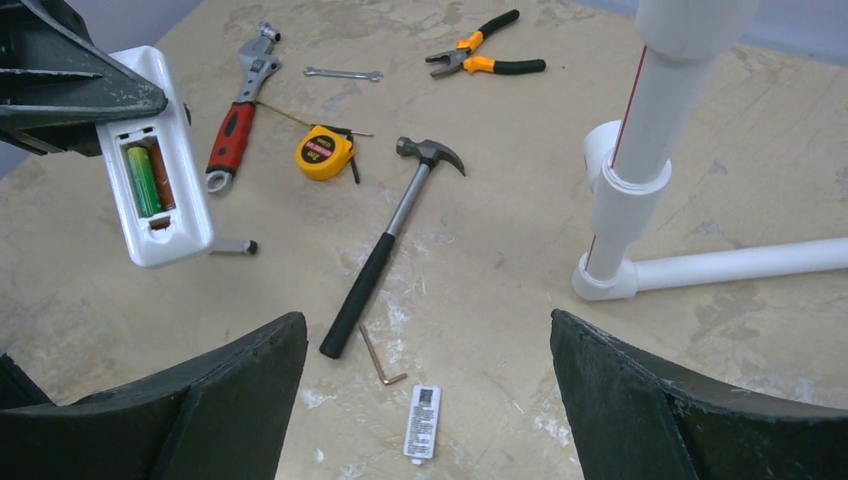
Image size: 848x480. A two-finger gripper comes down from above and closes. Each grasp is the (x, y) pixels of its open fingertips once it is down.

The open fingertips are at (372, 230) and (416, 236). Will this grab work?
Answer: Yes

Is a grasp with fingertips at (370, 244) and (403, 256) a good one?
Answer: Yes

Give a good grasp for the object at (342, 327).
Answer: [[372, 240], [406, 246]]

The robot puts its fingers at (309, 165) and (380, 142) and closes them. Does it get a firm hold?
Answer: No

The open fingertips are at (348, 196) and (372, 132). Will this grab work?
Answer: No

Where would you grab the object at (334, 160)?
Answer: [[294, 175], [363, 138]]

